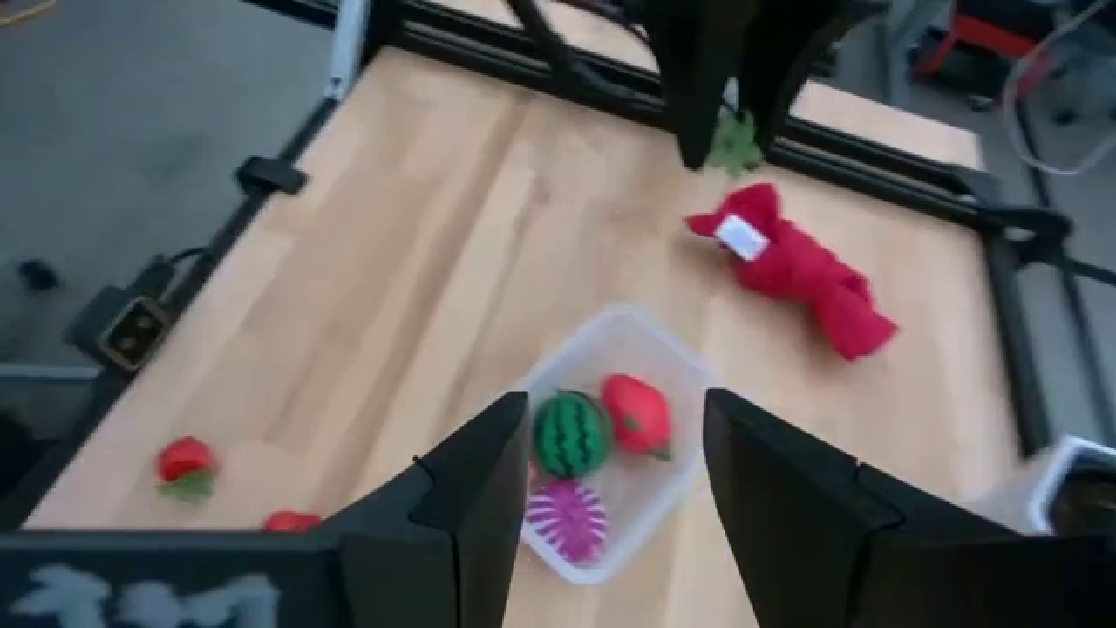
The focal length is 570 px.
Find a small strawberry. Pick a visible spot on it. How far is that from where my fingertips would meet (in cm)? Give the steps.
Where the fingertips would meet: pixel (614, 413), depth: about 10.9 cm
Small strawberry: pixel (187, 461), depth: about 36.8 cm
Ahead = object depth - fingertip depth = 36.8 - 10.9 = 25.9 cm
Right of the fingertips: about -25.6 cm
Down from the fingertips: about 7.6 cm
Total distance = sqrt(ahead^2 + right^2 + down^2) = sqrt(25.9^2 + (-25.6)^2 + 7.6^2) = 37.2 cm
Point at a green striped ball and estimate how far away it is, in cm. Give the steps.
Position in the image: (571, 421)
Edges: (572, 393), (572, 477)
Span in pixels = 477 - 393 = 84 px
Physical span: about 5.7 cm
Depth = focal length * physical span / span in pixels = 570 * 5.7 / 84 = 38.7 cm
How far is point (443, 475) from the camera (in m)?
0.07
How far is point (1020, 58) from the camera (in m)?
2.15
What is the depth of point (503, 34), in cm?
65.9
